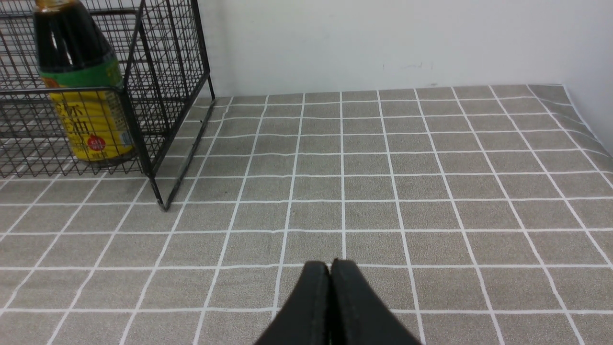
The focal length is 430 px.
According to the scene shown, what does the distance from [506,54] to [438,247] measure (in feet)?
1.080

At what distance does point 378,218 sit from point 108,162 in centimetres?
25.3

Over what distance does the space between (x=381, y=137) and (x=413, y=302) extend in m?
0.222

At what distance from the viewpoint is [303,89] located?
0.583 m

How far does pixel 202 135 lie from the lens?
0.502 m

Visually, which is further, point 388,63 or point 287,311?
point 388,63

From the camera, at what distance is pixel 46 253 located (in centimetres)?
35.5

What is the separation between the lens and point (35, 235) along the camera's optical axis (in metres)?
0.372

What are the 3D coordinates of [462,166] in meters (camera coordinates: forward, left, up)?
(0.434, -0.156, 0.010)

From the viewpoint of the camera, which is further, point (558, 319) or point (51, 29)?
point (51, 29)

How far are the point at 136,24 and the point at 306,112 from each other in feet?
0.774

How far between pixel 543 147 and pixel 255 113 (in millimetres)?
327

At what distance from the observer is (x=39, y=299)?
31.6cm

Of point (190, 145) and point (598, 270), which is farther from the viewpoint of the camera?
point (190, 145)

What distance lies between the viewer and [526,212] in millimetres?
377

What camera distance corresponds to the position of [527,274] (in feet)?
1.057

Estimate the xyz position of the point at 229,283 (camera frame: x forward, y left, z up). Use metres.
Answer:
(0.322, 0.057, -0.079)

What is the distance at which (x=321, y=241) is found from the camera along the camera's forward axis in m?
0.355

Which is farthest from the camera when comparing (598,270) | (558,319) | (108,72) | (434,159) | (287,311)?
(434,159)

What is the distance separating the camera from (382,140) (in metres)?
0.477

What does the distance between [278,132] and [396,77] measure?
0.185 meters

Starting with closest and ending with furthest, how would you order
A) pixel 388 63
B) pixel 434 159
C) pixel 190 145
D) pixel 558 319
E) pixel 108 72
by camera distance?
1. pixel 558 319
2. pixel 108 72
3. pixel 434 159
4. pixel 190 145
5. pixel 388 63

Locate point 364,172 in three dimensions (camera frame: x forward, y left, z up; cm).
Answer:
(43.0, -5.8, 0.4)
